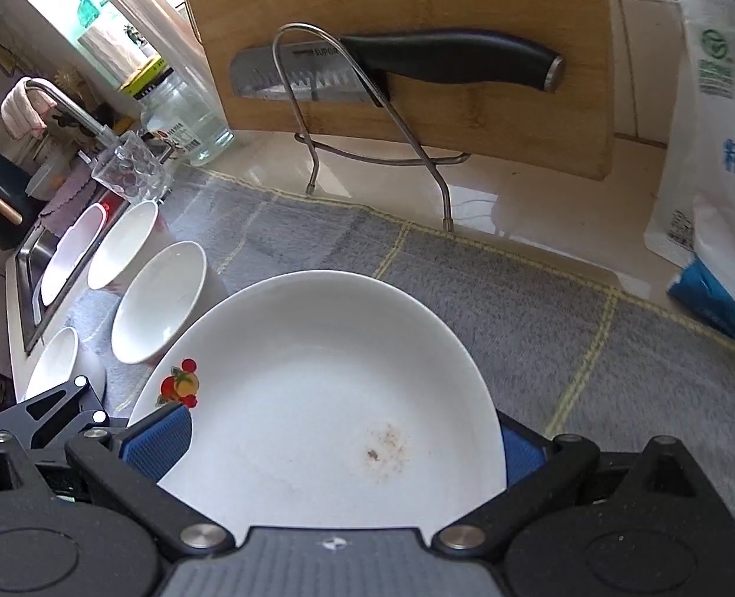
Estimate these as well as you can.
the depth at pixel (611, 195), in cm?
about 24.0 cm
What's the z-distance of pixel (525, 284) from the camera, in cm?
about 23.8 cm
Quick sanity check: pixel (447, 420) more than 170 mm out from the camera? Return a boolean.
false
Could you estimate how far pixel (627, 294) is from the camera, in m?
about 0.203 m
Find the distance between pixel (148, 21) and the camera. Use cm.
about 35.2 cm
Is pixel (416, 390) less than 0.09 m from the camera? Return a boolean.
false
